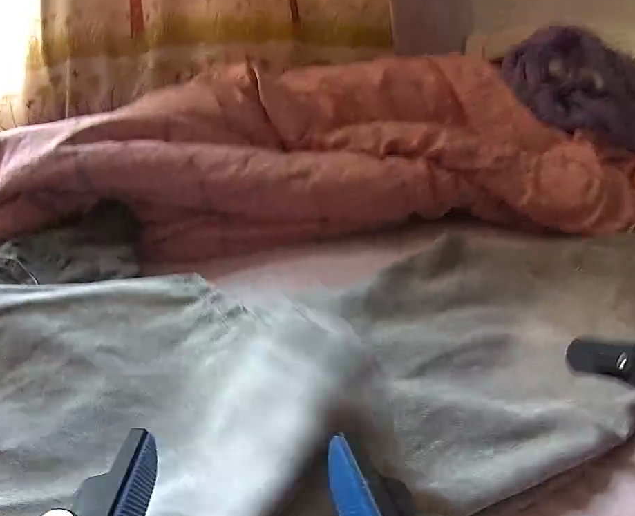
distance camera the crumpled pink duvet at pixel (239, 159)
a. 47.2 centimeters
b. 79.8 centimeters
a
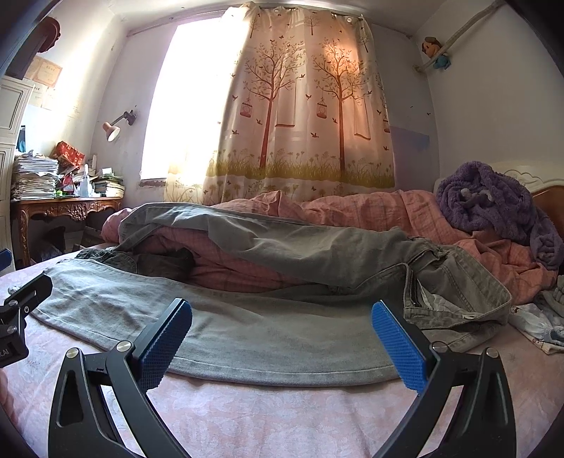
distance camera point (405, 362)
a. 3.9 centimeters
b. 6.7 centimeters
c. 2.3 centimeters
b
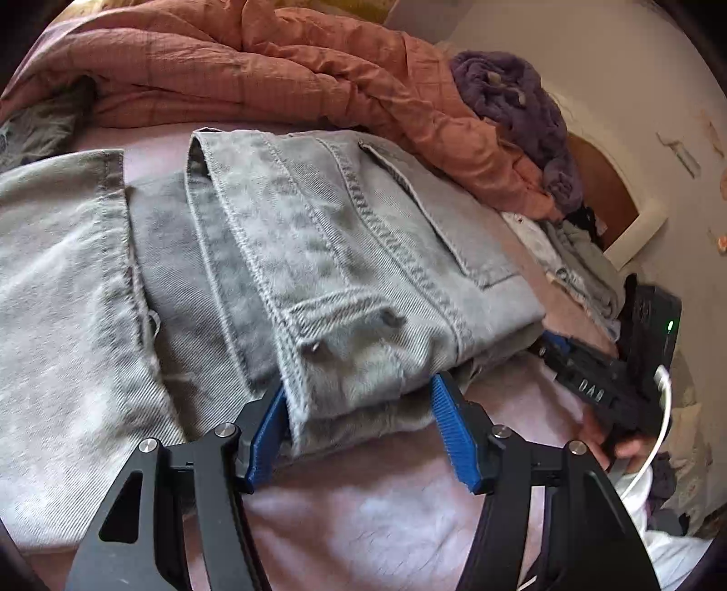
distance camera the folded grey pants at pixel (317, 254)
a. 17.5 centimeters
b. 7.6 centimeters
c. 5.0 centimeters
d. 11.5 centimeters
d
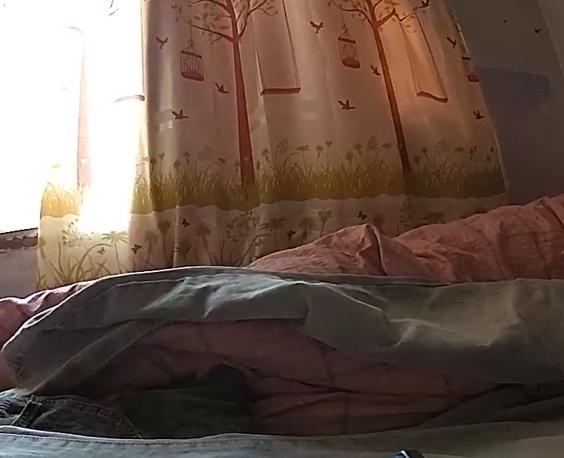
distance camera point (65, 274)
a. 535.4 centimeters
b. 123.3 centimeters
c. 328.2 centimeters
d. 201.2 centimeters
b
